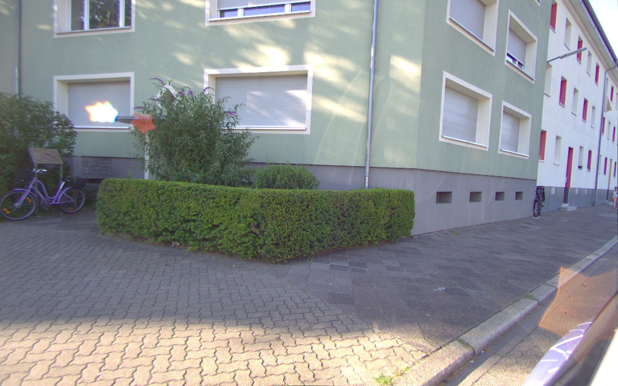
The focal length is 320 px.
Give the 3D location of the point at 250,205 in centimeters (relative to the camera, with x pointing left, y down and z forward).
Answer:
(81, 23, 480)

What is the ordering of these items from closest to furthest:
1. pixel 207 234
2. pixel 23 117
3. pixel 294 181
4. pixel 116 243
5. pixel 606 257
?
1. pixel 207 234
2. pixel 116 243
3. pixel 294 181
4. pixel 606 257
5. pixel 23 117

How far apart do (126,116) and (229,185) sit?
433 cm

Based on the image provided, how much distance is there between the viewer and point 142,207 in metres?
5.38

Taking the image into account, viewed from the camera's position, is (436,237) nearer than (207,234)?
No

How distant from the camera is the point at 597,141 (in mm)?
22842

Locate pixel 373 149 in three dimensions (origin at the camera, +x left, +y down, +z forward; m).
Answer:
(-1.69, -0.94, 7.84)

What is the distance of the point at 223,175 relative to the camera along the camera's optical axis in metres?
6.05

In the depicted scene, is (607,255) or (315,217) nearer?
(315,217)

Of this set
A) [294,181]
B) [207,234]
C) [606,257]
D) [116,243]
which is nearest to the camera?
[207,234]

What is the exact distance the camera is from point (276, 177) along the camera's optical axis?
628 cm

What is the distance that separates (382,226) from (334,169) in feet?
6.60

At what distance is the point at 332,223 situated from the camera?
218 inches

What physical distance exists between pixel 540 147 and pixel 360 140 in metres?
10.3

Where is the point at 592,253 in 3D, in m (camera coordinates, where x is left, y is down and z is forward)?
(-6.36, 1.37, 7.06)

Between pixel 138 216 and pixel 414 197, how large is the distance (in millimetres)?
5647

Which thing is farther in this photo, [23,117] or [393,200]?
[23,117]

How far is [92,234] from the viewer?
5892 millimetres

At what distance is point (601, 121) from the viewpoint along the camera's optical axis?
23200mm

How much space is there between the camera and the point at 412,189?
7.24 m

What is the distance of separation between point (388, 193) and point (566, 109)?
16.2 meters

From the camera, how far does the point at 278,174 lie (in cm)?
627

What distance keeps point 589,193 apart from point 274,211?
86.9 ft
